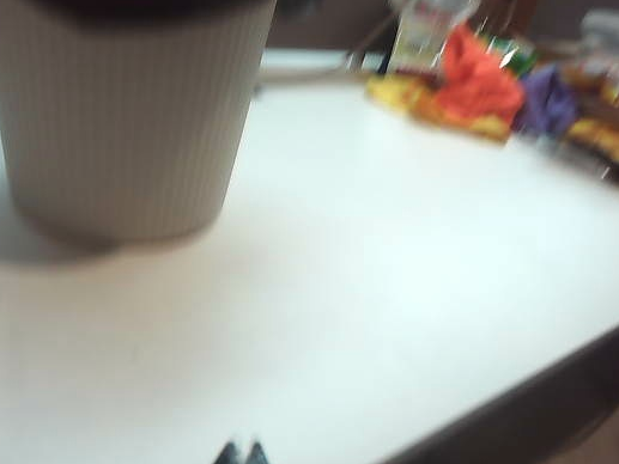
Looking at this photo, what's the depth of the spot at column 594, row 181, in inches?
Roughly 34.1 inches.
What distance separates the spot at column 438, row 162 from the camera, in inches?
Estimated at 30.8 inches.
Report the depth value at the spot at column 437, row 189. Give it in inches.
Around 27.7 inches.
